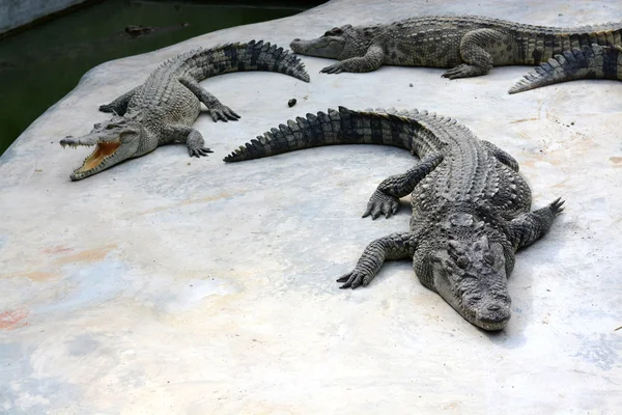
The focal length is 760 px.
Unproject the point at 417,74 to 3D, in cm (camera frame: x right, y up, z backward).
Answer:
(114, 143, -813)

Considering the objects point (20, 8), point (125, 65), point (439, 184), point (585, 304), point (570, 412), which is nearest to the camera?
point (570, 412)

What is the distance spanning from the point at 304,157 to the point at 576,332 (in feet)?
10.1

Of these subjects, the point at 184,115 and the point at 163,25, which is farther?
the point at 163,25

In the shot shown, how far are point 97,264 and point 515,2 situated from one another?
22.8ft

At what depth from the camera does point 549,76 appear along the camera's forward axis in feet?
23.5

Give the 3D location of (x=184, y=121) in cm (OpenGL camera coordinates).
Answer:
(-123, 83, -732)

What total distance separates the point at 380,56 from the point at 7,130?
4.71 metres

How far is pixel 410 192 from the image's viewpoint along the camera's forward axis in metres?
5.27

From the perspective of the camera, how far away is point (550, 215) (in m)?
4.75

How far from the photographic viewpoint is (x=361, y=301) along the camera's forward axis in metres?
4.21

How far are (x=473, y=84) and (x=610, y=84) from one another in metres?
1.28

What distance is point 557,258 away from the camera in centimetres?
445

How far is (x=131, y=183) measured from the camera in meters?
6.27

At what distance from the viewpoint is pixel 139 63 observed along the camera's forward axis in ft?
30.7

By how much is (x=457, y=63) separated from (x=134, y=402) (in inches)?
226

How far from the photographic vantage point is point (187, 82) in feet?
25.8

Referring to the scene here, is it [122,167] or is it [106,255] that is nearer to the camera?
[106,255]

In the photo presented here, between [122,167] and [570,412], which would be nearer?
[570,412]

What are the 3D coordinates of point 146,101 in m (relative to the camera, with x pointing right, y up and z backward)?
(-1.58, 1.02, -7.31)

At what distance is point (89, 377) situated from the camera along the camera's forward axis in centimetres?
366

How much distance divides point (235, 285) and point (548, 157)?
108 inches

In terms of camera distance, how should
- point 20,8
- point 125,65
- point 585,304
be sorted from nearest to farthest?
1. point 585,304
2. point 125,65
3. point 20,8
